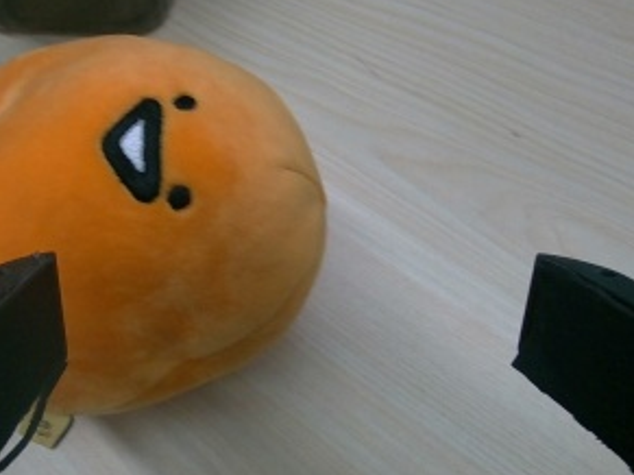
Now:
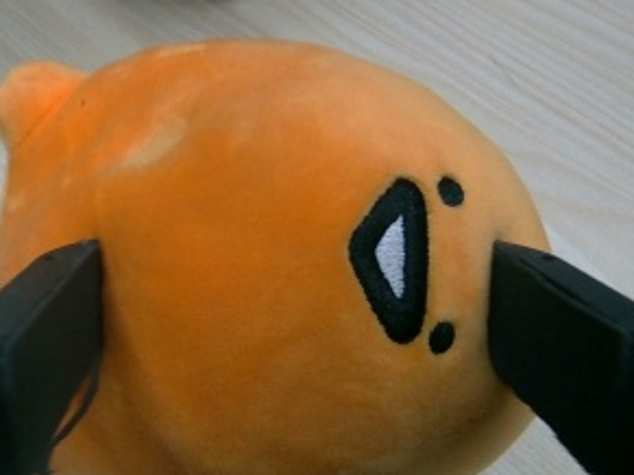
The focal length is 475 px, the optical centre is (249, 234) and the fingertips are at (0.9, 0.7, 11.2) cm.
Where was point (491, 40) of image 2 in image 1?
[356, 44]
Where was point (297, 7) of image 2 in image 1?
[195, 37]
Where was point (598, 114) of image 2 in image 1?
[445, 90]
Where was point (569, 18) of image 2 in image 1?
[422, 21]
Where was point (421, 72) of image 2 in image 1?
[297, 74]
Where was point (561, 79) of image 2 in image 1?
[414, 67]
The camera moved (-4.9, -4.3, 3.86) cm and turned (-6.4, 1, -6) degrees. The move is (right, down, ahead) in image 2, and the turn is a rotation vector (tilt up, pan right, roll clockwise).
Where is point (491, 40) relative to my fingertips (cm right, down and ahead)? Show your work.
Match in image 1: (356, 44)
Lens distortion: small
Without the rotation = (356, 44) rotated by (6.4, -1, 6) degrees = (376, -7)
Parallax in x = 376 − 491 = -115 px
Pixels from centre = 376 − 249 = 127 px
Depth = (focal length × move right − pixels from centre × move ahead) / parallax = (475 × (-4.9) − 127 × 3.86) / (-115) = (-2327.5 − 490.22) / (-115) = -2817.72 / (-115) = 24.5 cm
Right of the camera ≈ 12.6 cm
Down from the camera ≈ -10.1 cm
From the fingertips = (right, down, depth) − fingertips = (12.6, -10.1, 24.5) − (0.9, 0.7, 11.2) = (11.7, -10.8, 13.3) cm
Would the fingertips close on that exact spot? no
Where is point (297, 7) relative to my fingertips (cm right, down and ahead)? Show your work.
Match in image 1: (195, 37)
Lens distortion: small
Without the rotation = (195, 37) rotated by (6.4, -1, 6) degrees = (208, -34)
Parallax in x = 208 − 297 = -89 px
Pixels from centre = 208 − 249 = -41 px
Depth = (focal length × move right − pixels from centre × move ahead) / parallax = (475 × (-4.9) − (-41) × 3.86) / (-89) = (-2327.5 − (-158.26)) / (-89) = -2169.24 / (-89) = 24.4 cm
Right of the camera = (x − centre x) × depth / focal length = (297 − 249) × 24.4 / 475 = 2.5 cm
Down from the camera = (y − centre y) × depth / focal length = (7 − 234) × 24.4 / 475 = -11.7 cm
From the fingertips = (right, down, depth) − fingertips = (2.5, -11.7, 24.4) − (0.9, 0.7, 11.2) = (1.6, -12.4, 13.2) cm
Would the fingertips close on that exact spot? no
